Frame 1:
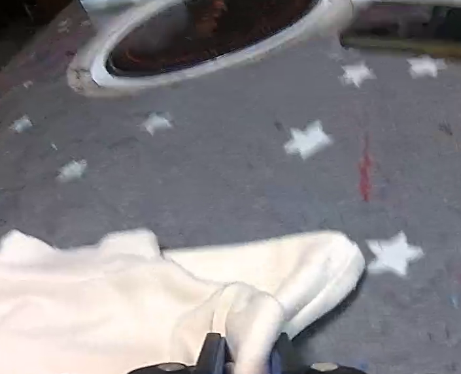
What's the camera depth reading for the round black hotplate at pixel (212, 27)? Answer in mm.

466 mm

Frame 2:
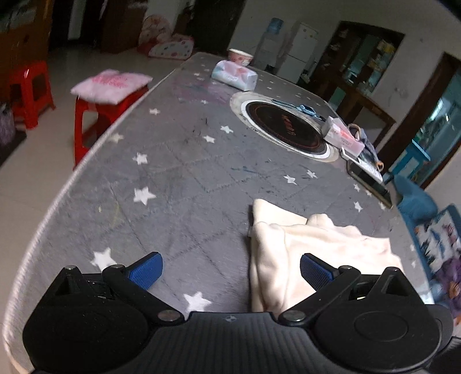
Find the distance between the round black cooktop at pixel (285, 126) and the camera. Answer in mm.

507 mm

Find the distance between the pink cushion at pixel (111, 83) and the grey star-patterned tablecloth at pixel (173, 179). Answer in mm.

748 mm

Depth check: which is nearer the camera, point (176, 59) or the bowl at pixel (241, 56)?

the bowl at pixel (241, 56)

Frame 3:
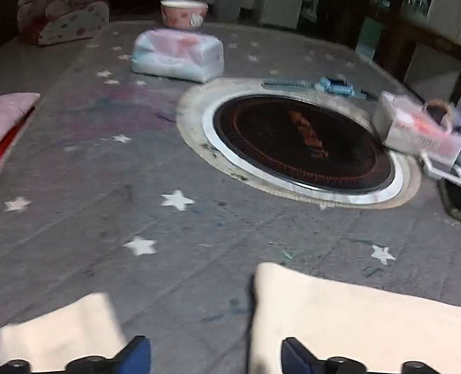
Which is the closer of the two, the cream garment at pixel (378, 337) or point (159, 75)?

the cream garment at pixel (378, 337)

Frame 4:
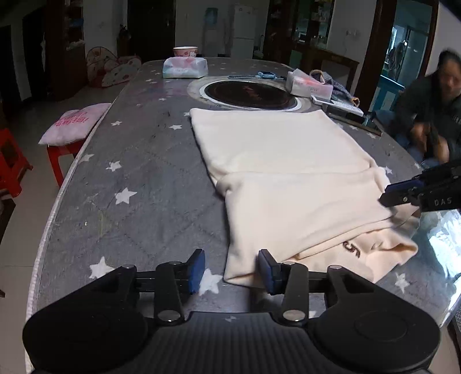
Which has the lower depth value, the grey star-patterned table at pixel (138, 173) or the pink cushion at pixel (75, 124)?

the grey star-patterned table

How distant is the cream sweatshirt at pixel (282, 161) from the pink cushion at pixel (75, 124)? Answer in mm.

834 mm

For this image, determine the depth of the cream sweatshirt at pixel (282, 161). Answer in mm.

272 mm

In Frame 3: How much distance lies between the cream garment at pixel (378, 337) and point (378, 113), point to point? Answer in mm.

372 mm

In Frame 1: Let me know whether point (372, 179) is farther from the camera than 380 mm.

nope

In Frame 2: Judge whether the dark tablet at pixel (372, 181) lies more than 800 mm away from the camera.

nope

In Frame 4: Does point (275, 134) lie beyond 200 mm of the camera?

yep

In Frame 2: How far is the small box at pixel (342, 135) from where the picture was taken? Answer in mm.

507 mm

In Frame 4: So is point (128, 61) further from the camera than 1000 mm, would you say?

yep

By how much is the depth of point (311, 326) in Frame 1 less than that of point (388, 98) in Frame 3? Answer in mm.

281 mm

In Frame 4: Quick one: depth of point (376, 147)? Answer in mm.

364 mm

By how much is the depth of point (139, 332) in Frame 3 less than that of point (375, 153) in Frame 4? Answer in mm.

155 mm

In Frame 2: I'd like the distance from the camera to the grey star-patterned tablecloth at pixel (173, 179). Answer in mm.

260 mm

